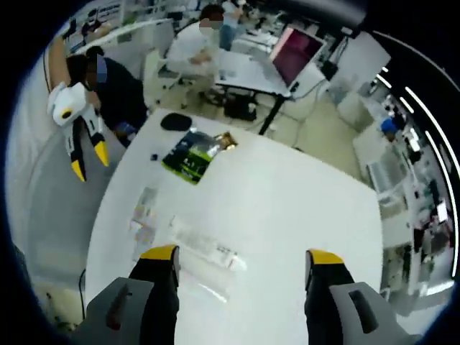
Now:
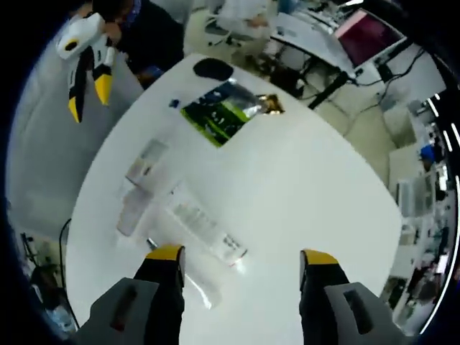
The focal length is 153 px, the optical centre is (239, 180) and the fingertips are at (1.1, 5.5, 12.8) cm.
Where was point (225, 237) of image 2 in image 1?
[222, 249]
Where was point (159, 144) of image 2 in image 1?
[152, 190]
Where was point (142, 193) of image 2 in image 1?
[148, 230]
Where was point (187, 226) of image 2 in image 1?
[189, 246]
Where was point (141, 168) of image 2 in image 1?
[143, 211]
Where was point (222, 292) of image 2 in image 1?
[228, 292]
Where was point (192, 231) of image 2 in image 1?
[193, 249]
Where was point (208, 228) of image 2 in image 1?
[205, 244]
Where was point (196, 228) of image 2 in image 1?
[196, 246]
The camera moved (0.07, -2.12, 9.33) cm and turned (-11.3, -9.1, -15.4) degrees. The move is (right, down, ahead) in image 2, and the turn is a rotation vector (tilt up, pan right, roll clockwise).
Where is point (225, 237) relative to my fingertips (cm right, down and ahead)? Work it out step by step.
Same point in image 1: (222, 249)
Lens distortion: too large to triangulate
Depth ≈ 22.2 cm
Right of the camera ≈ -2.0 cm
Down from the camera ≈ 8.8 cm
From the fingertips = (right, down, depth) − fingertips = (-2.0, 8.8, 22.2) − (1.1, 5.5, 12.8) = (-3.1, 3.3, 9.4) cm
Would closing now pinch that exact spot? no
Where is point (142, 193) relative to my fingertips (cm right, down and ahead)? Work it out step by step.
Same point in image 1: (148, 230)
Lens distortion: too large to triangulate
Depth ≈ 20.5 cm
Right of the camera ≈ -15.2 cm
Down from the camera ≈ 2.1 cm
From the fingertips = (right, down, depth) − fingertips = (-15.2, 2.1, 20.5) − (1.1, 5.5, 12.8) = (-16.3, -3.4, 7.7) cm
Would closing now pinch that exact spot? no
